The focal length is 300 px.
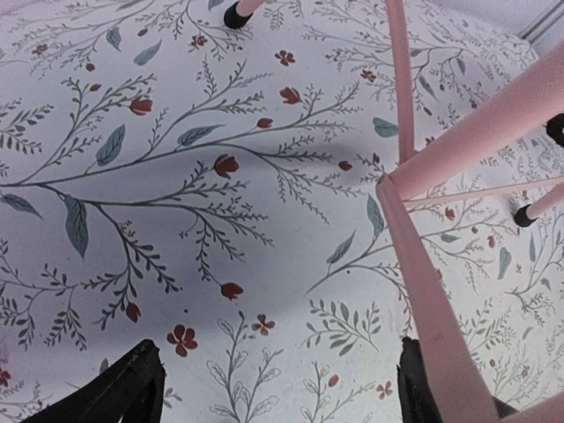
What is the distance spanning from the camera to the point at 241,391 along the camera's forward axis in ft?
0.475

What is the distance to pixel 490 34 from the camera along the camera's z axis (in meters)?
0.355

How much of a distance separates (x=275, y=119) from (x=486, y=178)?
20.4 cm

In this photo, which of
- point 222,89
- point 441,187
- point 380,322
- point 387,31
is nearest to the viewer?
point 380,322

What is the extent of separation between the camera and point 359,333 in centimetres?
16.9

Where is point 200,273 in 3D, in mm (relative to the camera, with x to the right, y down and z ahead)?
(-44, 37, 160)

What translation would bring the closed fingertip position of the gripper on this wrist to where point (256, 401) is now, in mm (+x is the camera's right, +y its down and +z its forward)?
(-13, 57, 51)

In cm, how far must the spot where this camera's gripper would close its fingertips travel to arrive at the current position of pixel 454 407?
5.8

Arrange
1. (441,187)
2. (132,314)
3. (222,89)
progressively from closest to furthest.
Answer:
(132,314)
(222,89)
(441,187)

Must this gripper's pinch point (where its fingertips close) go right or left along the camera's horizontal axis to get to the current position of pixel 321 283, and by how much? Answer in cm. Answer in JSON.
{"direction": "right", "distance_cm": 2.5}

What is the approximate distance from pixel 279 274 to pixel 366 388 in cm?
9.3

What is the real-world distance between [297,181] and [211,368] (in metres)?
0.123

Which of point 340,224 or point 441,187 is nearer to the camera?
point 340,224

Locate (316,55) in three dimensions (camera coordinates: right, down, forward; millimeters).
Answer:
(31, -128, 229)

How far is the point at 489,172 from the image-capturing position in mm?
241

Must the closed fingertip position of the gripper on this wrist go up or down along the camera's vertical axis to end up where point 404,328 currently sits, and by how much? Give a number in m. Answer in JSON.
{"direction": "down", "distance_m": 0.028}

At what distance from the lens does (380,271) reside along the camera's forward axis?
184mm

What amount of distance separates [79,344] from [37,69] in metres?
0.209

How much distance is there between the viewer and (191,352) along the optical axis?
0.146m

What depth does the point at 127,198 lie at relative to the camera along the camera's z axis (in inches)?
6.37

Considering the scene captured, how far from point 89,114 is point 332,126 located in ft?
0.566

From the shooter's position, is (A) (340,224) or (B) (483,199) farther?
(B) (483,199)

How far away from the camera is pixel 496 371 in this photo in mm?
182

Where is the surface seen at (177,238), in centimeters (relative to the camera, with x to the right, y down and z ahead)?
(-5.7, 1.7, 16.2)

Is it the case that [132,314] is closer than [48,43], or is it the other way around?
[132,314]

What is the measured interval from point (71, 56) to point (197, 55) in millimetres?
106

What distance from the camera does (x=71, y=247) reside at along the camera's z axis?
14.5 cm
